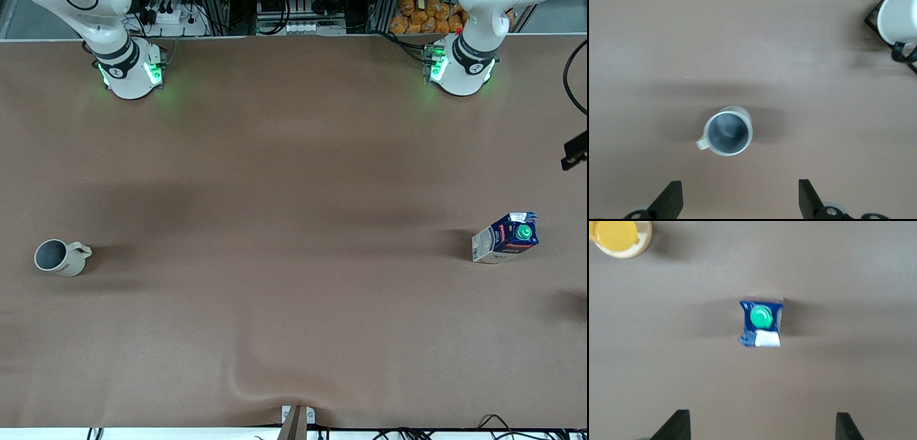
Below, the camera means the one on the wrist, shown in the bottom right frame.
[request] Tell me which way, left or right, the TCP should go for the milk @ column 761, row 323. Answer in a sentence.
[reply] Relative to my fingers, the milk @ column 761, row 323 is on my left.
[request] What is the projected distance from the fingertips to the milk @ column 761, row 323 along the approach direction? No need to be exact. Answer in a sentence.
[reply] The gripper's remaining advance to be level with the milk @ column 761, row 323 is 9 in.
